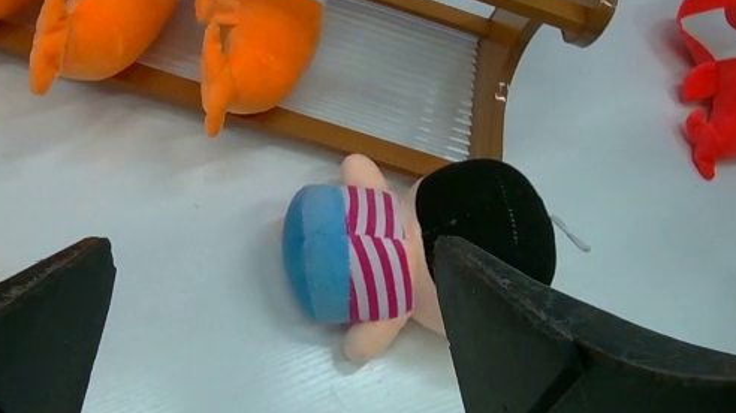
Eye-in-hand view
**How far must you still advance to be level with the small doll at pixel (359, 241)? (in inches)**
4.1 inches

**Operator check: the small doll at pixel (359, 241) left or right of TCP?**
right

